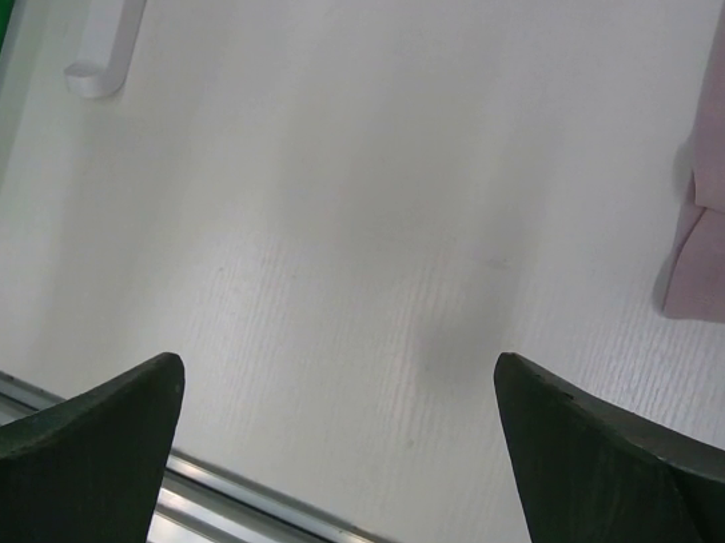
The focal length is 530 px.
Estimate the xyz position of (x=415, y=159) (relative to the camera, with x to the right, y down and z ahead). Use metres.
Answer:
(0.032, -0.067, 0.316)

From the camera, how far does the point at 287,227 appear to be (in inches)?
13.25

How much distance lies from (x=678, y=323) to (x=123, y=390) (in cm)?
26.6

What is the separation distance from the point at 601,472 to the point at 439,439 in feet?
0.721

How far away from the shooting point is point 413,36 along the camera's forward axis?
32.2 cm

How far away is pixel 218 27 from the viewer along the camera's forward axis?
0.363 m

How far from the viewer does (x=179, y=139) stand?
0.366 meters

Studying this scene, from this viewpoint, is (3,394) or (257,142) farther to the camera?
(3,394)

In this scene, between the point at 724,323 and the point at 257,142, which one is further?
the point at 257,142

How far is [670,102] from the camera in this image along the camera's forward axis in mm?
279

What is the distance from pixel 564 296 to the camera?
0.286 metres

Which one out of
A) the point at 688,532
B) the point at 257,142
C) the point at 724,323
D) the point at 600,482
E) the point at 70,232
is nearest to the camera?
the point at 688,532

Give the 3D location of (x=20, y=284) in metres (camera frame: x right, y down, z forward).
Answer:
(-0.268, 0.010, 0.400)

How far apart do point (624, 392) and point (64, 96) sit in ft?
1.431

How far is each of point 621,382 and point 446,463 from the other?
105 mm

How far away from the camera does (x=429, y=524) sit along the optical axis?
297mm

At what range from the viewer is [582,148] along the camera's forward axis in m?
0.289

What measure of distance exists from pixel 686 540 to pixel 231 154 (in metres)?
0.334

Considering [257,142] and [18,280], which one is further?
[18,280]

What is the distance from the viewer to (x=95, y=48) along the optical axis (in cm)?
37.0

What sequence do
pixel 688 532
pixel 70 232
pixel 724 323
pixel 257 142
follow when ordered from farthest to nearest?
pixel 70 232 → pixel 257 142 → pixel 724 323 → pixel 688 532

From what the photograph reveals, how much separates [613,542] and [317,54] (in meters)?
0.323

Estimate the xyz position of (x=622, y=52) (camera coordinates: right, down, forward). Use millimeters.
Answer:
(141, -118, 287)
